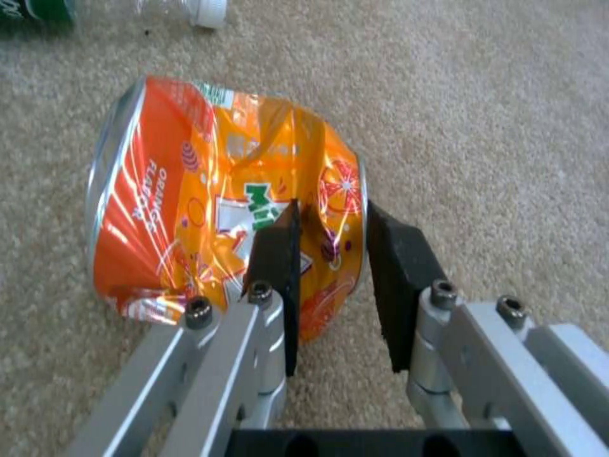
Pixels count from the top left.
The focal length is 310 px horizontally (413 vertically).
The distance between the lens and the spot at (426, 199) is 203 millimeters.
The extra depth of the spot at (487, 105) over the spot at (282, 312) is 200 millimeters.
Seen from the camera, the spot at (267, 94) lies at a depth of 208 millimeters.
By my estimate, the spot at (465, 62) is 308 millimeters from the camera.
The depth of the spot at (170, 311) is 109 millimeters.
